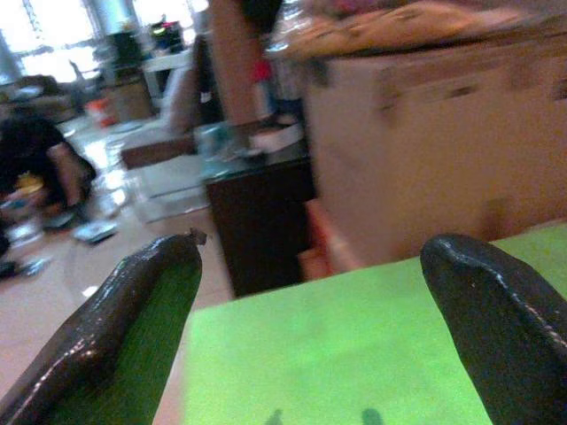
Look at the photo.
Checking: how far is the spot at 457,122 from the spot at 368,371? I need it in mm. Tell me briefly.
Looks like 298 mm.
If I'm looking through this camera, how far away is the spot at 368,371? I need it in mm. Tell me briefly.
Maybe 337 mm.
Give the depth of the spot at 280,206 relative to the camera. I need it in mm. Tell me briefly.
About 855 mm.
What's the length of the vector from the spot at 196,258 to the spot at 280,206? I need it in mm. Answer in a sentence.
My estimate is 759 mm.
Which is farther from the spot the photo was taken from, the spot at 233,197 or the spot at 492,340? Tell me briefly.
Looks like the spot at 233,197.
